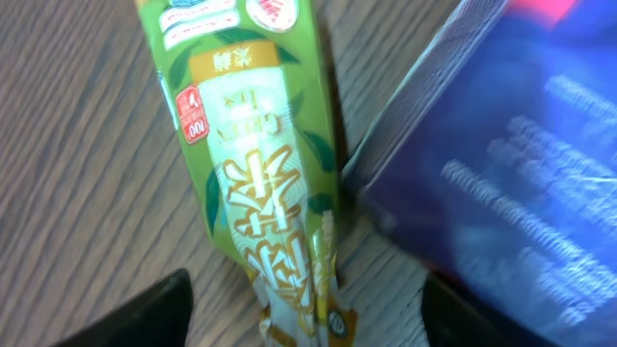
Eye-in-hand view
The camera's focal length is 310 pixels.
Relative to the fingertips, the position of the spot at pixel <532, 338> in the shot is lower.
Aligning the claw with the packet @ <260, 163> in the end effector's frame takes 1.4 centimeters to the left and 3.3 centimeters up.
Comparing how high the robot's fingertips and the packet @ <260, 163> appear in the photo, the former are lower.
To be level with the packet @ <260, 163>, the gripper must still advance 1.7 centimeters.
